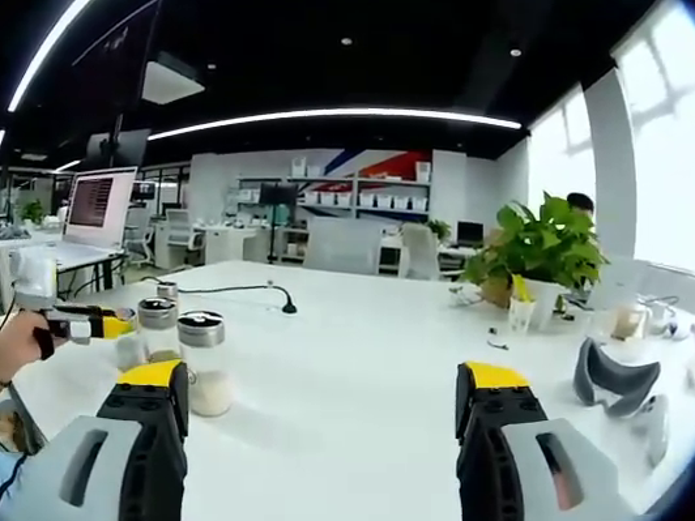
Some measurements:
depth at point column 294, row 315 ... 0.7 metres
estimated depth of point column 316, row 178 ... 5.2 metres
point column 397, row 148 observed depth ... 5.0 metres
